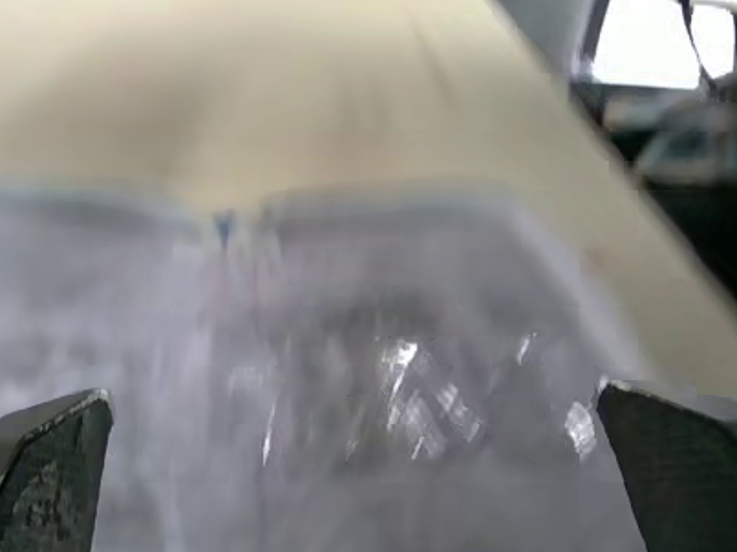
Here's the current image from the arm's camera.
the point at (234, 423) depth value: 0.142 metres
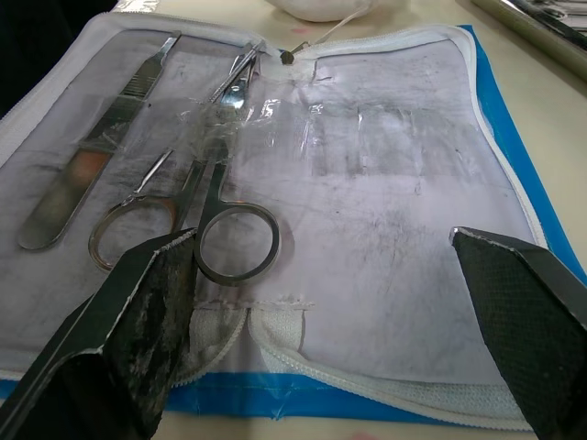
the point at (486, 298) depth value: 0.085 metres
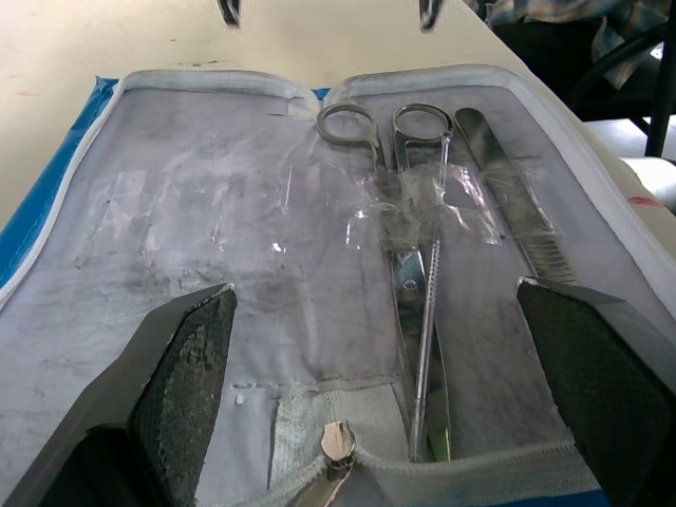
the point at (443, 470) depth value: 0.077 metres
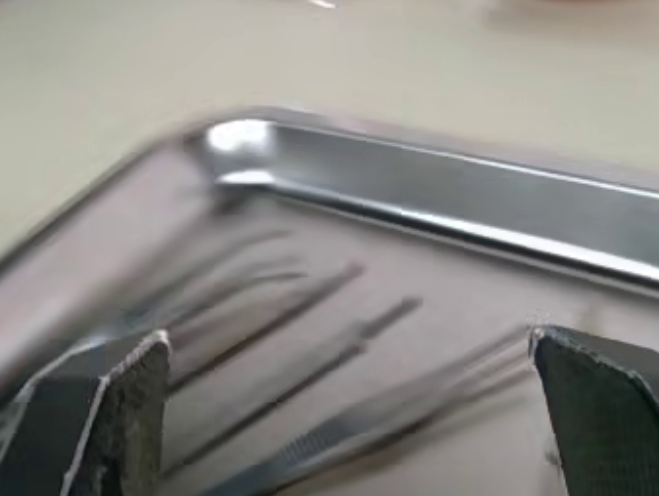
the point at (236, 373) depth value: 0.217 metres
